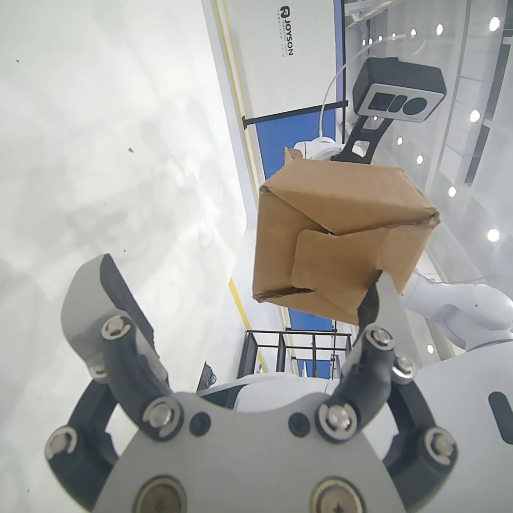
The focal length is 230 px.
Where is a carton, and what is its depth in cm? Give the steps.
Pixel: (339, 242)
Edge pixels: (257, 228), (422, 253)
Apparent span = √((422 − 257)² + (253 − 228)²) = 167 px
True span ≈ 8.1 cm
Depth = focal length × true span ÷ apparent span = 230 × 8.1 ÷ 167 = 11.2 cm
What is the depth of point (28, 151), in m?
0.14
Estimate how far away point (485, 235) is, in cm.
403.3
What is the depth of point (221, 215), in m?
0.49
